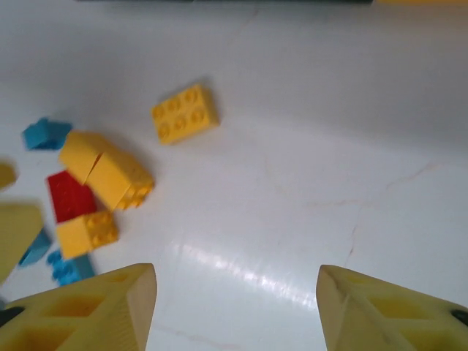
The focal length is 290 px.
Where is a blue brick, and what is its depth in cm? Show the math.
Location: (75, 270)
Edges: (52, 270), (88, 259)
Size in pixels = √((88 - 52)² + (270 - 259)²) = 38 px
Actual size ≈ 3.6 cm
Depth = focal length × actual size / size in pixels = 290 × 3.6 / 38 = 27.5 cm
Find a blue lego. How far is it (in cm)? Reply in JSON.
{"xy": [46, 134], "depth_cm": 26.3}
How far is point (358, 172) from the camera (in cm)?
19.7
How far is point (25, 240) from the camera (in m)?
0.141
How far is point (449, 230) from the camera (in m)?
0.179
